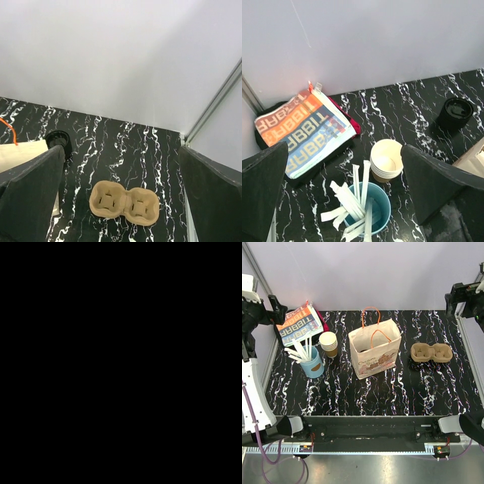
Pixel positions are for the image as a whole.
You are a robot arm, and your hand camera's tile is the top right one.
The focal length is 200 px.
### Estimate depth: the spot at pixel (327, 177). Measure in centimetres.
approximately 59.4 centimetres

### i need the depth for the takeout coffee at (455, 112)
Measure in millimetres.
approximately 666 millimetres

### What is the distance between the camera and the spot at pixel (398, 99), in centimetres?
approximately 76.7 centimetres

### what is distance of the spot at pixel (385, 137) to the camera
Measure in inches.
approximately 26.6 inches

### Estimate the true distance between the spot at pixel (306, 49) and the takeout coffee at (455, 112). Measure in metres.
approximately 0.510 metres

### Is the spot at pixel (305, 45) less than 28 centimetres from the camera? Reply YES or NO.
NO

